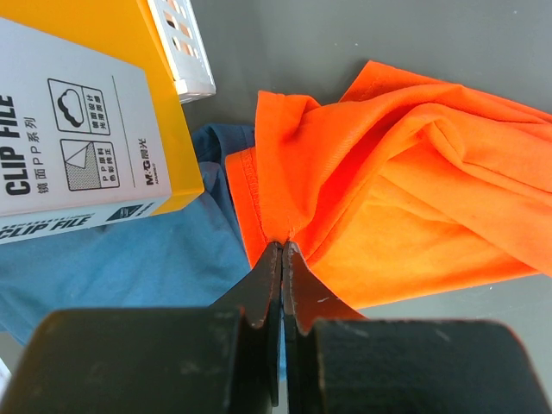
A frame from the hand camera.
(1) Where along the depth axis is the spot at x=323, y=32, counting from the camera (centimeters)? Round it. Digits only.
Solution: 23
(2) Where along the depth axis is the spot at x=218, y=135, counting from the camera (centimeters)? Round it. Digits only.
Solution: 24
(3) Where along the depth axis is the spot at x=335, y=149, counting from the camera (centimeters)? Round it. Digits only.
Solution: 18
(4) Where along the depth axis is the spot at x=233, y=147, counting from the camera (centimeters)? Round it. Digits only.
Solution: 24
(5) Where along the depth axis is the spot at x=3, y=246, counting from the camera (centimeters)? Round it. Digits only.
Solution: 23
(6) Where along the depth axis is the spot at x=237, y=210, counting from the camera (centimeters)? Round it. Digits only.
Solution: 21
